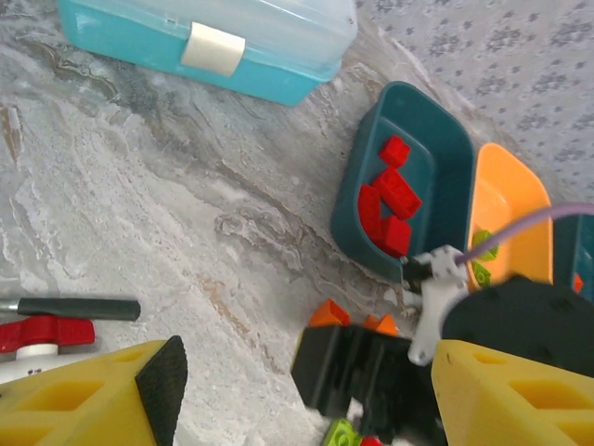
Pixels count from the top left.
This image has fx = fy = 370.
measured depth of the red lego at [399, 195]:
45.7 centimeters
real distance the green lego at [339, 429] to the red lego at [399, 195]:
27.2 centimeters
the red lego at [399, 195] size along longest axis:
6.7 centimeters
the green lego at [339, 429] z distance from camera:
34.9 centimeters
